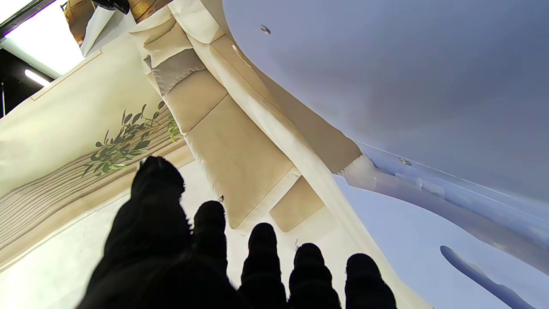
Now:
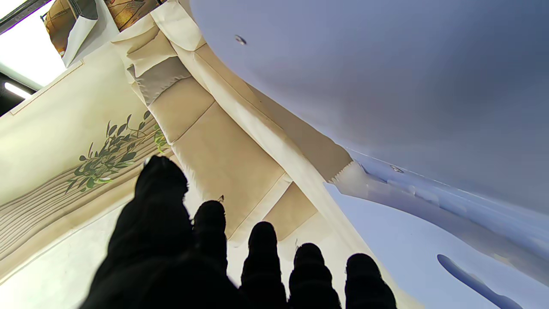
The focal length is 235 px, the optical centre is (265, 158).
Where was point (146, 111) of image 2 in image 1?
[161, 101]
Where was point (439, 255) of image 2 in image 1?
[442, 247]
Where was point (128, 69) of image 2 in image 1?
[145, 60]
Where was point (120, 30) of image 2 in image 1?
[137, 21]
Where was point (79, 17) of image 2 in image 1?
[98, 7]
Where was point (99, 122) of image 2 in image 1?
[115, 111]
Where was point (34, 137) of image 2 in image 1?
[53, 122]
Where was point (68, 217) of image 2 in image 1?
[84, 199]
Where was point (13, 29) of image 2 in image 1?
[34, 17]
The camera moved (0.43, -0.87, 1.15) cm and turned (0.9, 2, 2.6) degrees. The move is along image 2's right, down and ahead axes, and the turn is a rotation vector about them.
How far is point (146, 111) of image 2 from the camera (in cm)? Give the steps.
Match in image 1: (161, 101)
Lens distortion: small
Without the rotation = (161, 101) rotated by (-0.9, -2, -2.6) degrees = (149, 109)
Shift in x = 149 - 146 = 3 px, too small to triangulate
Estimated depth ≈ 85.6 cm
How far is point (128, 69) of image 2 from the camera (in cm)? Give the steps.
Match in image 1: (145, 60)
Lens distortion: small
Without the rotation = (145, 60) rotated by (-0.9, -2, -2.6) degrees = (131, 68)
Shift in x = 131 - 128 = 3 px, too small to triangulate
Estimated depth ≈ 94.2 cm
